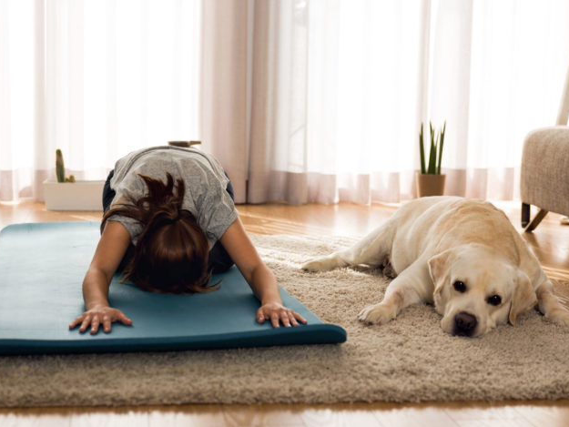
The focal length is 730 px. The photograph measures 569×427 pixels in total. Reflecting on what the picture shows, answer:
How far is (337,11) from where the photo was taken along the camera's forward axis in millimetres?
4664

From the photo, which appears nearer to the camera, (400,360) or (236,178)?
(400,360)

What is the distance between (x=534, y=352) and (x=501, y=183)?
329 centimetres

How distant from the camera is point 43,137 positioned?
4407 mm

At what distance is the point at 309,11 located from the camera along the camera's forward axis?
464 centimetres

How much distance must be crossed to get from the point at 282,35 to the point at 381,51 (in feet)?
2.28

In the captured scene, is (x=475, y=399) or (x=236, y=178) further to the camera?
(x=236, y=178)

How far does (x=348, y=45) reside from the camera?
4800 millimetres

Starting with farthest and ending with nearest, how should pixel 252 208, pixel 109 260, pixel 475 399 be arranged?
pixel 252 208
pixel 109 260
pixel 475 399

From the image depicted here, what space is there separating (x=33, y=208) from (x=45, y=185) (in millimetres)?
161

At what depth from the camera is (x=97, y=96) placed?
4.50 meters

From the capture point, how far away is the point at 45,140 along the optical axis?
4.41 meters

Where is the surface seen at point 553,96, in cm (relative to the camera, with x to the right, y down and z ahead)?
(190, -83, 517)

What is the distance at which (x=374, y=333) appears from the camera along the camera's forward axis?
2.08 metres

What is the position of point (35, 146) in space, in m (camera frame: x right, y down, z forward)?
(-1.49, -0.40, 4.40)

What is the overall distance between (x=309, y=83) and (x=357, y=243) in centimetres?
208

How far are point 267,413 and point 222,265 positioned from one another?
3.51 ft

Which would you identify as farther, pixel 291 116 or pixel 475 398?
pixel 291 116

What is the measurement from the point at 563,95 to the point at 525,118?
96 cm

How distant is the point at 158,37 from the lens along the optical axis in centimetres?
454

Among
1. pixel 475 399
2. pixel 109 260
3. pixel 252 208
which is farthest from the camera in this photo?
pixel 252 208

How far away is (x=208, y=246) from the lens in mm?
2143

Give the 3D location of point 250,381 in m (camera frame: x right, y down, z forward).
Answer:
(-0.08, 0.39, 1.69)
